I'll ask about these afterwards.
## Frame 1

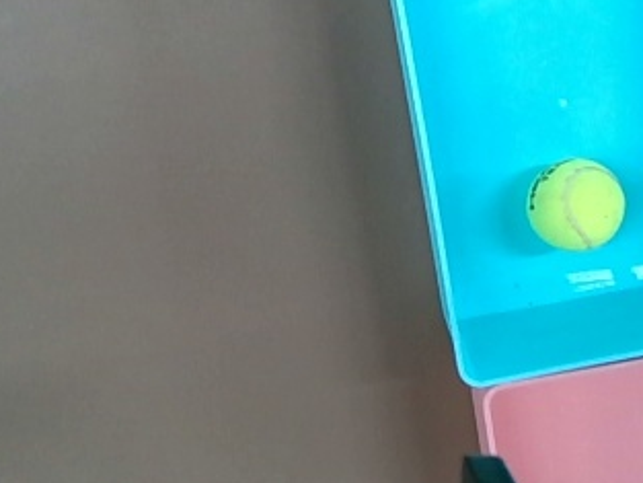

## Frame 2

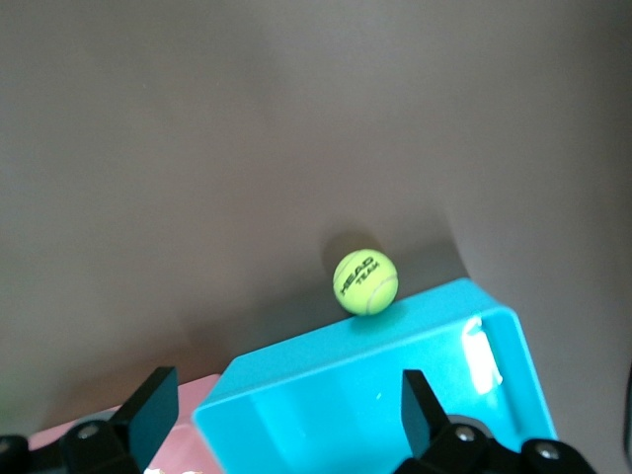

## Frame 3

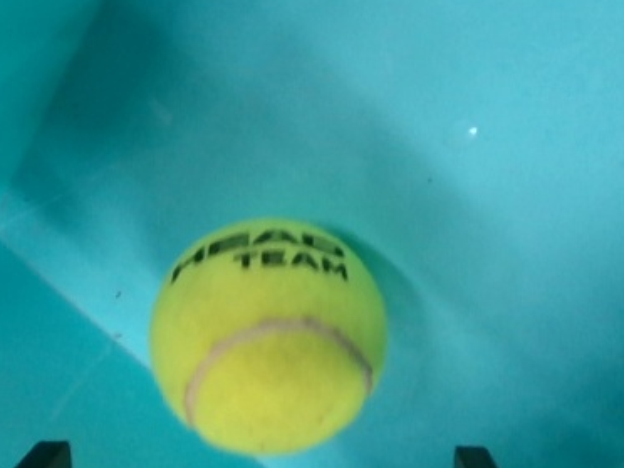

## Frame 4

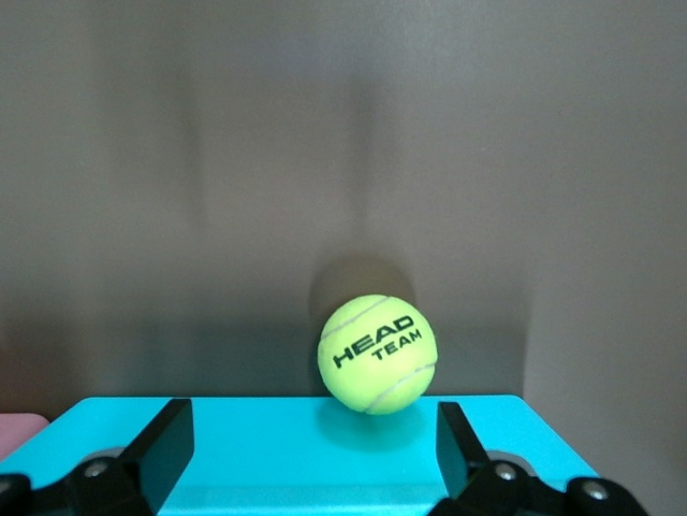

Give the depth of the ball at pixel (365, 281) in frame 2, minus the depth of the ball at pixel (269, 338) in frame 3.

21.3 cm

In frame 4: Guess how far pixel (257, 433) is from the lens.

23.4 cm

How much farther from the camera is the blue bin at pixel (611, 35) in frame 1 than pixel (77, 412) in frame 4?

33.1 cm

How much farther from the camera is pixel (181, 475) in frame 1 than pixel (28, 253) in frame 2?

18.3 cm

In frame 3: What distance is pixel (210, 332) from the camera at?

16.5 cm

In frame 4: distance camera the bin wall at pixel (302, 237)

25.2 cm

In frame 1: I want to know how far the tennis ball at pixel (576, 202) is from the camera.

55.0 cm

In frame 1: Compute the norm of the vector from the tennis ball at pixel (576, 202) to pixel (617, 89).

10.8 cm

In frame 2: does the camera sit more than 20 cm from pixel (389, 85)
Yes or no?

yes

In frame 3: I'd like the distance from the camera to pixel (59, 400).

22.7 cm

